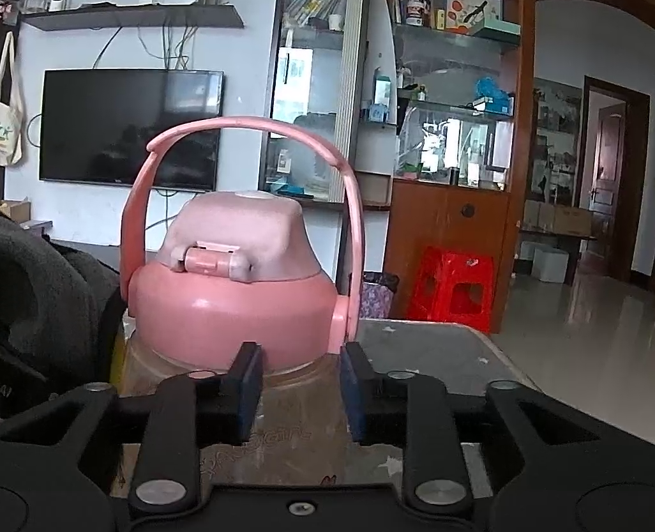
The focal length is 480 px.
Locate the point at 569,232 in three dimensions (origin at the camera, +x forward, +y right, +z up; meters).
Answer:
(4.097, 2.293, 0.283)

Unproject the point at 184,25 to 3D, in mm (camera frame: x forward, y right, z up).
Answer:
(2255, -759, 1286)

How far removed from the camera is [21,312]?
172mm

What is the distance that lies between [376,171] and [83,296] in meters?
2.261

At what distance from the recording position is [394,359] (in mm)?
557

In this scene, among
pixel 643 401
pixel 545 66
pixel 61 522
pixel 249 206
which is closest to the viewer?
pixel 61 522

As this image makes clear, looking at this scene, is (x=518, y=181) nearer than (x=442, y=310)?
No

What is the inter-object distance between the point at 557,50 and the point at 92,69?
397.7 cm

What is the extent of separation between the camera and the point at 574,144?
4243 millimetres

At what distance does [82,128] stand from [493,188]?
2371 mm

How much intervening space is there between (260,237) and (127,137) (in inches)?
98.48

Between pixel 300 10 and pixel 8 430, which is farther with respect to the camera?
pixel 300 10

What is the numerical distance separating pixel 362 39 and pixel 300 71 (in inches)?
12.92

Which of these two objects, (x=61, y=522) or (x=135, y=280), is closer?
(x=61, y=522)

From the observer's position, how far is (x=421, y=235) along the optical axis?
2.511m

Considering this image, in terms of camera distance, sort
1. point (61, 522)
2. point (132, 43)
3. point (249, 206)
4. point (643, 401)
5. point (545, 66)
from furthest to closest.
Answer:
point (545, 66) > point (132, 43) > point (643, 401) > point (249, 206) > point (61, 522)

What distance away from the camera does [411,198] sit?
248.4 cm

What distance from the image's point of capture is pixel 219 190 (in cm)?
247.1

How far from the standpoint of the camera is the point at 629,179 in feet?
14.446

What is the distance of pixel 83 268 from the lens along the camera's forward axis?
0.218 metres

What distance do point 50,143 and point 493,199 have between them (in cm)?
252.7

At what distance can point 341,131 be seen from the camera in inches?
80.67

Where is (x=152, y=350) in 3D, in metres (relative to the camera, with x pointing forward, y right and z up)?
(0.189, -0.073, -0.036)
